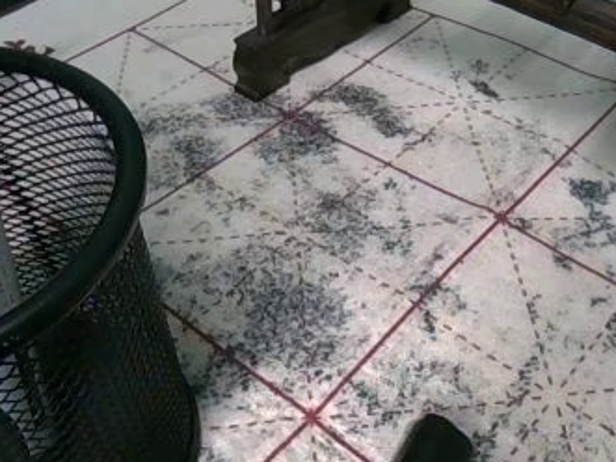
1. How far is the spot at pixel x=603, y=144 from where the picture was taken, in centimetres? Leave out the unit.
27.8
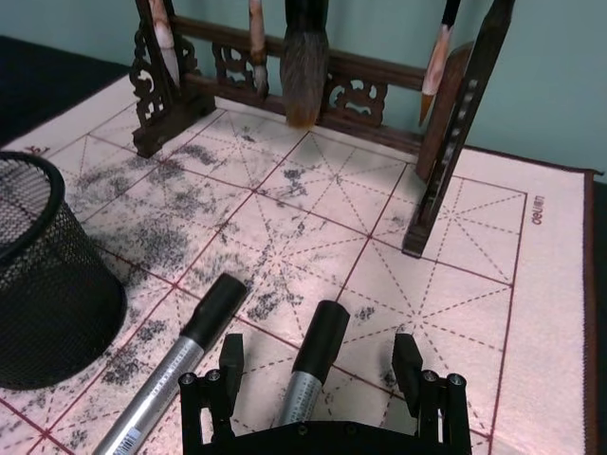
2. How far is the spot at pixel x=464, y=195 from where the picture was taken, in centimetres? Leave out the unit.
30.0
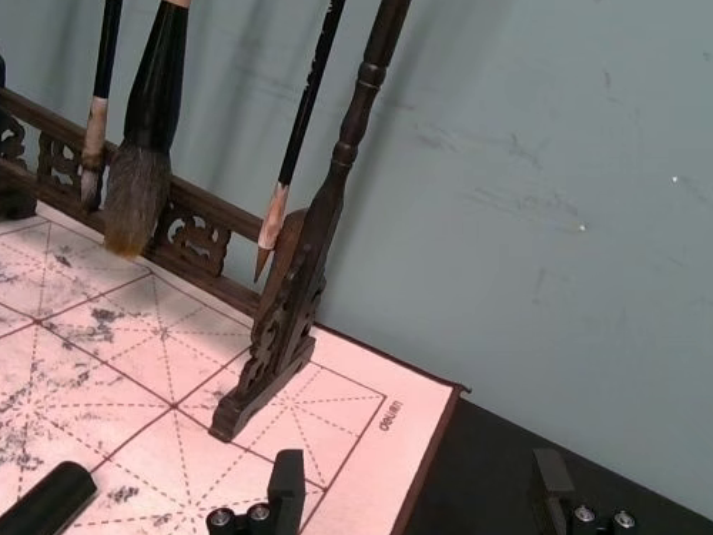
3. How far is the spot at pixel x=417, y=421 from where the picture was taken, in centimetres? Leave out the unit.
36.5
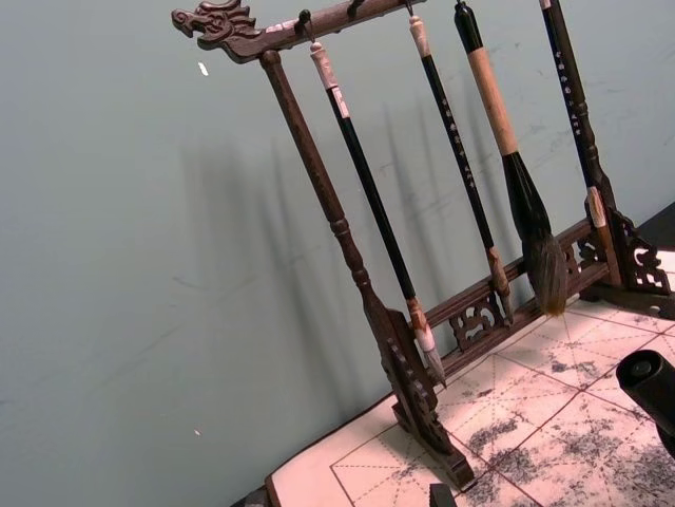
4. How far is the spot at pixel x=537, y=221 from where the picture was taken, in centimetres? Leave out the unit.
29.9
